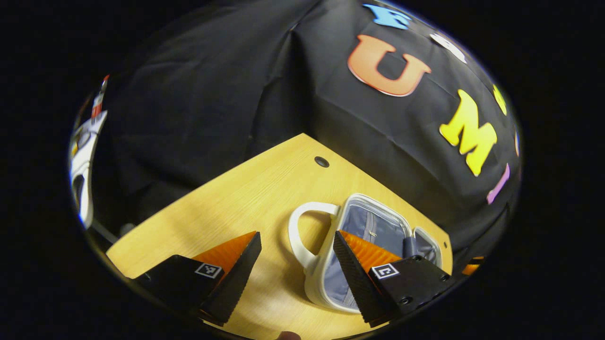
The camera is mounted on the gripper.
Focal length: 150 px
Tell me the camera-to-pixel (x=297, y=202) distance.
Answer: 10.1 in
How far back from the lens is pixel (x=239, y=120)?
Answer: 17.9 in
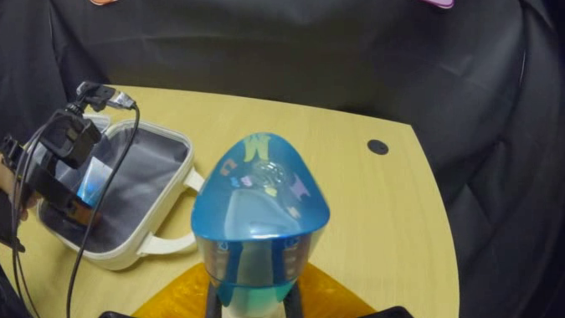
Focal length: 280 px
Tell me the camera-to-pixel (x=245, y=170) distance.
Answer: 3.3 in
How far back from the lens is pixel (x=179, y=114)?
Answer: 26.7 in
